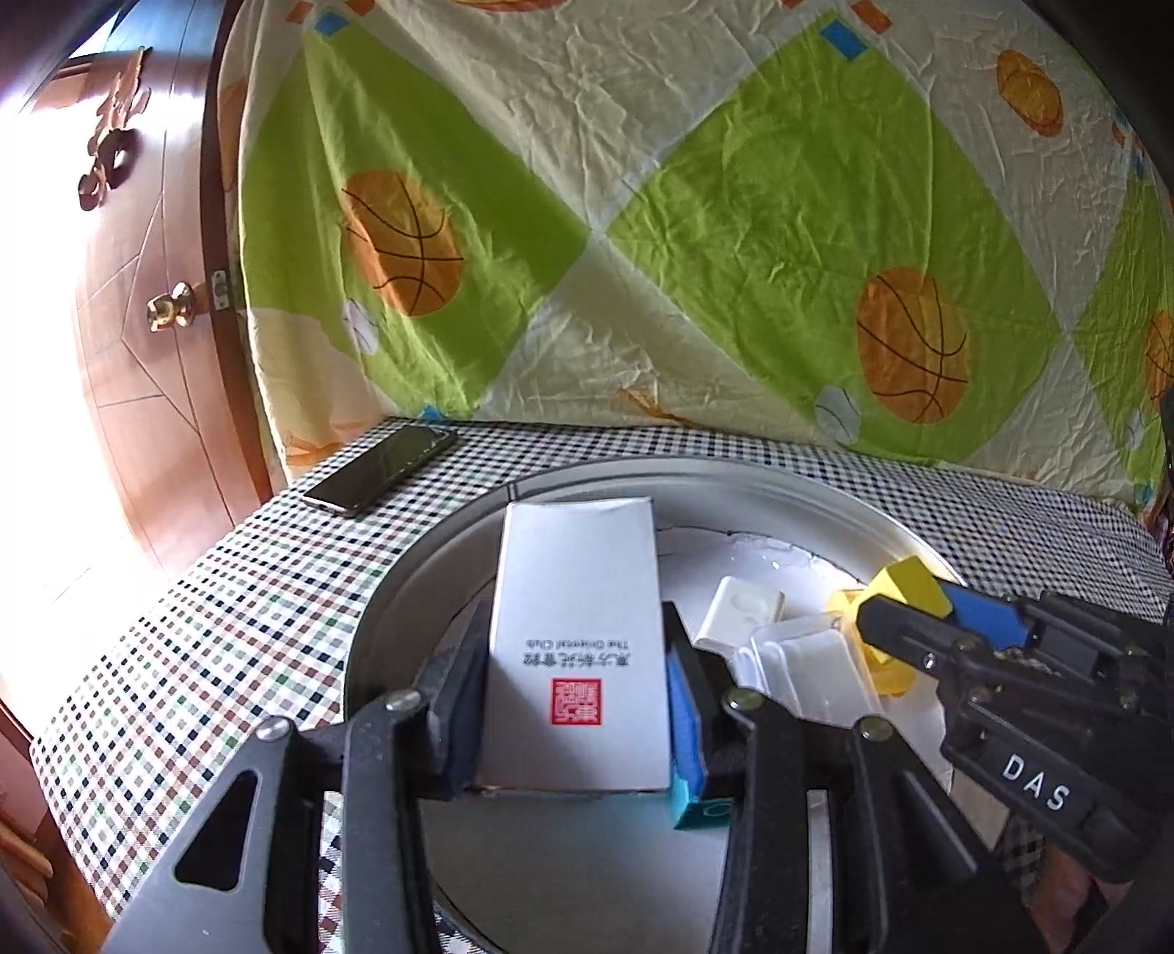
The phone is fixed in place; which horizontal direction should the grey rectangular box near [580, 632] be shifted to reach it?
Answer: Left.
Taking the yellow block near [907, 584] as the reference point, is the round metal tray near [412, 580] to the right or to the left in the picture?
Answer: Left.
Depth from the camera, the round metal tray near [412, 580] as reference: is the grey rectangular box near [580, 632] closer or farther?
Answer: Closer.
